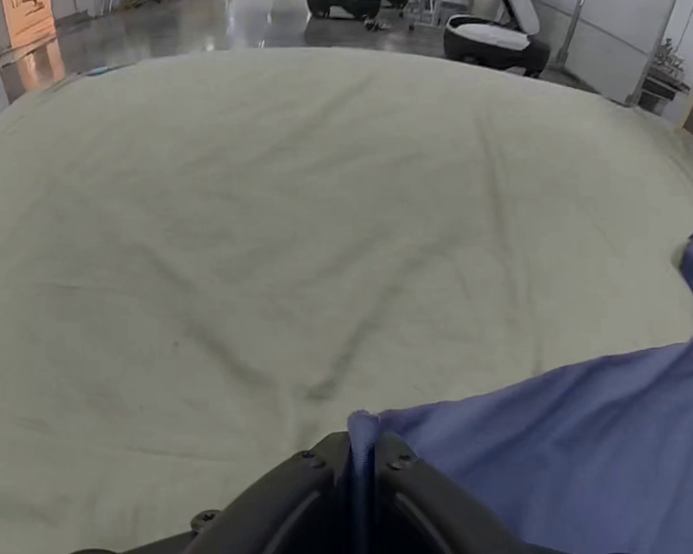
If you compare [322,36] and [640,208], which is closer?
[640,208]

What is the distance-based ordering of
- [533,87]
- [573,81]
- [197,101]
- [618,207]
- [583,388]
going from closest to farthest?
1. [583,388]
2. [618,207]
3. [197,101]
4. [533,87]
5. [573,81]

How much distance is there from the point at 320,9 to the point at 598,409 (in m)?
3.782

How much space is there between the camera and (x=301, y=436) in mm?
194

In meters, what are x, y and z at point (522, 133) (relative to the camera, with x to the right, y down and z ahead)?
(0.269, -0.223, 0.490)

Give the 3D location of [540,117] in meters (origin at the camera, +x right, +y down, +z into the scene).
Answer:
(0.349, -0.293, 0.558)

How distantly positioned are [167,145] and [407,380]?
38.5cm

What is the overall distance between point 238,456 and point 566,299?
281 millimetres

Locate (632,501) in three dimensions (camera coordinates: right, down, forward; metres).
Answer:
(0.159, 0.127, 0.135)

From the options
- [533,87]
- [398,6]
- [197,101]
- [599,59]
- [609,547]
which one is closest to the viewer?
[609,547]

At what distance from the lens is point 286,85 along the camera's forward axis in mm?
527

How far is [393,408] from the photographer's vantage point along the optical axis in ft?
0.689

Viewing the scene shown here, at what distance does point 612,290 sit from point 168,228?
0.418m

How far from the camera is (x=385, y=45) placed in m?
2.445

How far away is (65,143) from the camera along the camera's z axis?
0.407 meters

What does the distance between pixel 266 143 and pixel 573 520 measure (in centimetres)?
43.8

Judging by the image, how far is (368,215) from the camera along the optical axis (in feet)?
1.064

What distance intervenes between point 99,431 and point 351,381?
167 millimetres

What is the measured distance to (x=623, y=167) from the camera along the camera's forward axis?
18.83 inches

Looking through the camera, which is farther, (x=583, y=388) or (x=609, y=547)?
(x=583, y=388)

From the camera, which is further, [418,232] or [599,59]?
[599,59]

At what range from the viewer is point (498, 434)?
0.524 ft

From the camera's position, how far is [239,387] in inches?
8.33
